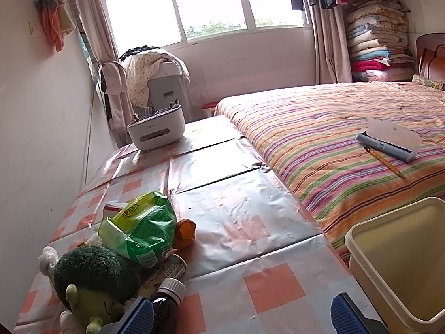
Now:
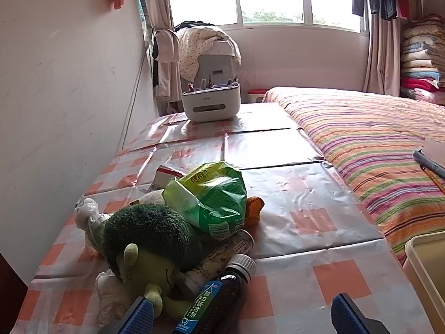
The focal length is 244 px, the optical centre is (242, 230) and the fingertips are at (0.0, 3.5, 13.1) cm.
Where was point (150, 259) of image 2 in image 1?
[89, 295]
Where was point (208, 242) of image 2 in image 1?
[145, 271]
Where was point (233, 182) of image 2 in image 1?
[160, 210]
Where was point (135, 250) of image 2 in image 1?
[73, 289]
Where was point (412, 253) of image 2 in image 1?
[351, 243]
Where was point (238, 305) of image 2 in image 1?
[167, 326]
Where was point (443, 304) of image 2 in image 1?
[391, 292]
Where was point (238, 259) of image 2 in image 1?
[165, 283]
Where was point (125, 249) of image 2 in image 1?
[66, 290]
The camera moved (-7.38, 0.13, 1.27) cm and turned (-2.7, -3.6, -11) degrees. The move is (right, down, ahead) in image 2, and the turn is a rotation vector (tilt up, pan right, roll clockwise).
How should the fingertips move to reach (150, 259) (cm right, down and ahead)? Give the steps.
Match in image 1: (89, 295)
Lens distortion: too large to triangulate
Estimated depth ≈ 21.6 cm
Right of the camera ≈ -8.7 cm
Down from the camera ≈ 2.7 cm
Offset = (right, down, depth) - fingertips = (-8.7, 2.7, 21.6) - (0.0, 3.5, 13.1) = (-8.7, -0.8, 8.5) cm
Between the fingers? no
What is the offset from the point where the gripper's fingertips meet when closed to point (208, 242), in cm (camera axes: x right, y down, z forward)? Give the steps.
Match in image 1: (145, 271)
Lens distortion: too large to triangulate
Estimated depth ≈ 28.3 cm
Right of the camera = (x - centre x) × depth / focal length = (208 - 242) × 28.3 / 244 = -3.9 cm
Down from the camera = (y - centre y) × depth / focal length = (242 - 230) × 28.3 / 244 = 1.4 cm
Offset = (right, down, depth) - fingertips = (-3.9, 1.4, 28.3) - (0.0, 3.5, 13.1) = (-3.9, -2.1, 15.2) cm
Between the fingers? no
